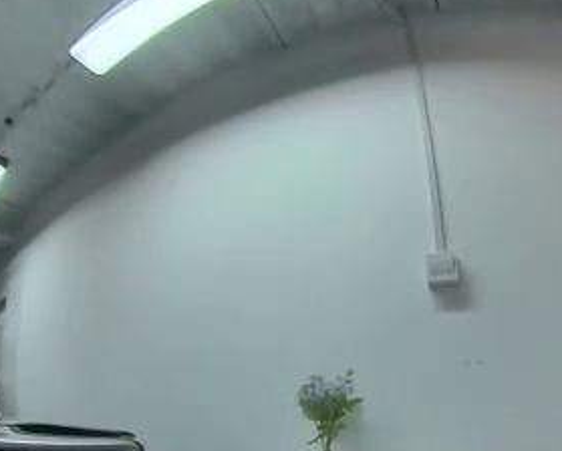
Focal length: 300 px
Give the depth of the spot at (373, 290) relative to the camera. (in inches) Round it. 32
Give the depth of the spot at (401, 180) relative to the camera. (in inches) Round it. 36
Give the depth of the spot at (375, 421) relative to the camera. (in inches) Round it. 26
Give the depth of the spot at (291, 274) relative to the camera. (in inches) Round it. 38
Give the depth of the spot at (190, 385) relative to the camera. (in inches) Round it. 40
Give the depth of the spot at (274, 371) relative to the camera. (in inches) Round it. 34
